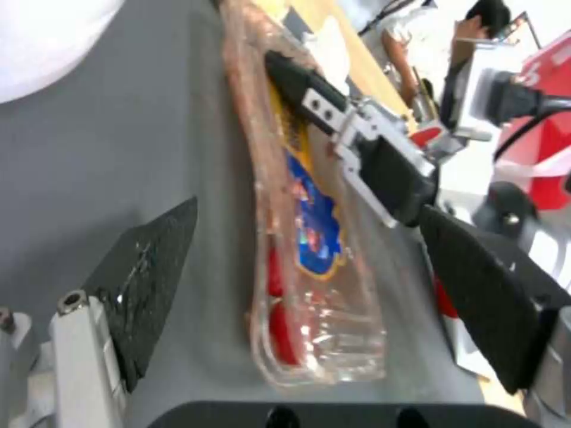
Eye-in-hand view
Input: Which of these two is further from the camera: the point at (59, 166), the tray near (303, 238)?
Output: That would be the tray near (303, 238).
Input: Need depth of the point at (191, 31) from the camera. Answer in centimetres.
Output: 20.3 centimetres from the camera.
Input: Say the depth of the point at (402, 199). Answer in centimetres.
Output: I'd say 17.2 centimetres.
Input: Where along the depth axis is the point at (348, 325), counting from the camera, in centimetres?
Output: Somewhere near 17.0 centimetres.
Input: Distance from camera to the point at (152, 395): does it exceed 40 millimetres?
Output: yes
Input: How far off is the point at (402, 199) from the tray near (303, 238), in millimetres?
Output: That's roughly 63 millimetres.
